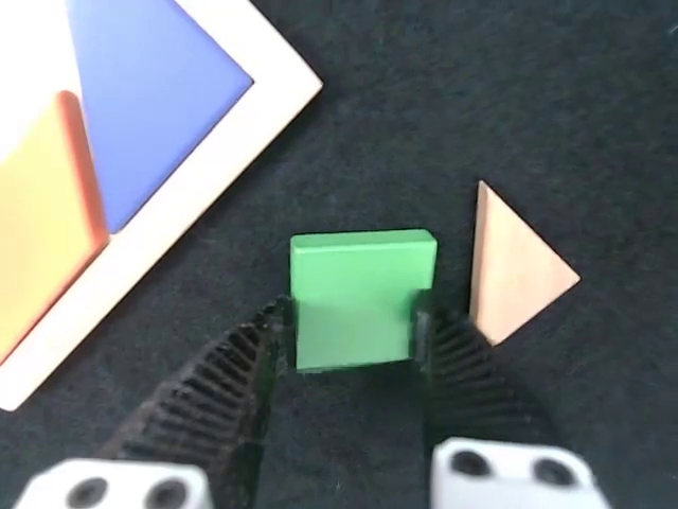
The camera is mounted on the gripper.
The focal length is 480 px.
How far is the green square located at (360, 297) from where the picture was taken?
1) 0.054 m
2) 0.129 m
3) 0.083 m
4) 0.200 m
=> 2)
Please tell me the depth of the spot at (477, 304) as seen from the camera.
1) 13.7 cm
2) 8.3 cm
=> 1)
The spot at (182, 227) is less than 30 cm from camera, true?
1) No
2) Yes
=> 2)
